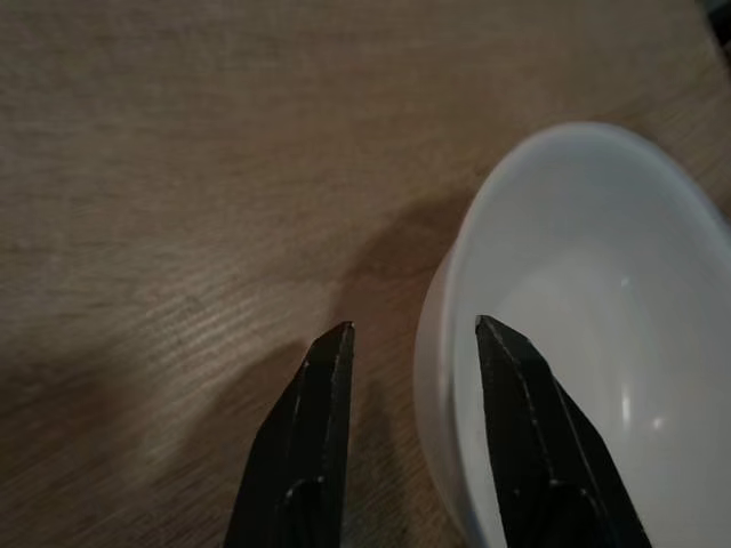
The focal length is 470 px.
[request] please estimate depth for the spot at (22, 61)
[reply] Roughly 0.117 m from the viewpoint.
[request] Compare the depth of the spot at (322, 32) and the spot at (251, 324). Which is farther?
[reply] The spot at (322, 32), by depth.
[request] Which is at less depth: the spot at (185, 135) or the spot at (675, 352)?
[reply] The closer one is the spot at (185, 135).
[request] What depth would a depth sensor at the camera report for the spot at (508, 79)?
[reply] About 0.216 m.
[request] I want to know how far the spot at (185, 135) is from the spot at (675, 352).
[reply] Somewhere around 0.181 m.
